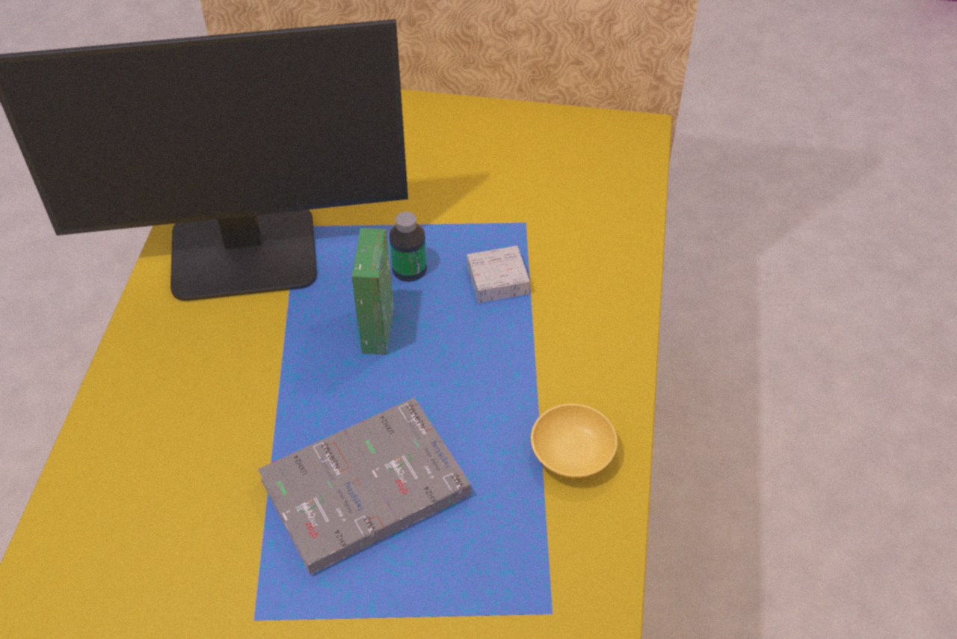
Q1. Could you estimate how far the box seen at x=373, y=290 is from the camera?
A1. 5.0 ft

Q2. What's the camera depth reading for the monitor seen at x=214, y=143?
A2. 5.2 ft

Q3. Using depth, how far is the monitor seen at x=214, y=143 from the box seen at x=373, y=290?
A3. 1.0 ft

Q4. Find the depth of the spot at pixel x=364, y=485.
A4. 4.8 ft

